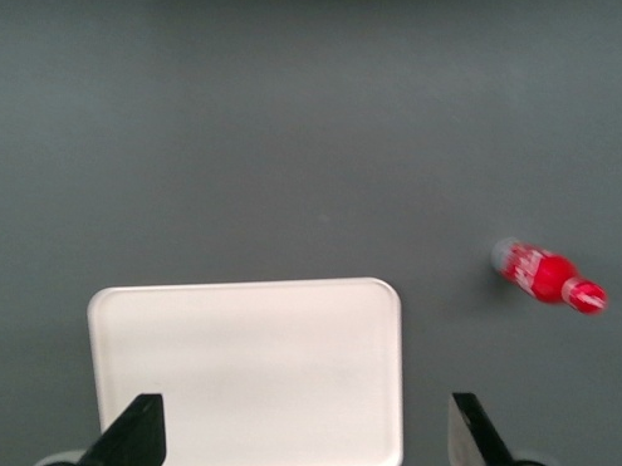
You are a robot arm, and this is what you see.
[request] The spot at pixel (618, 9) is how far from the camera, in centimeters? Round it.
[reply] 55 cm
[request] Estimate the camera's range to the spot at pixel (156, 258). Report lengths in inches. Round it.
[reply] 24 in
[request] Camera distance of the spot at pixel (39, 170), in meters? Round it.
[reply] 0.59 m
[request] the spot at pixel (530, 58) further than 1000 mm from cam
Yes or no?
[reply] no
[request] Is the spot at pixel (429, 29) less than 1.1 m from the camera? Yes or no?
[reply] yes
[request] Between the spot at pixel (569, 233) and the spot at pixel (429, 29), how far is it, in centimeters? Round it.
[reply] 30 cm
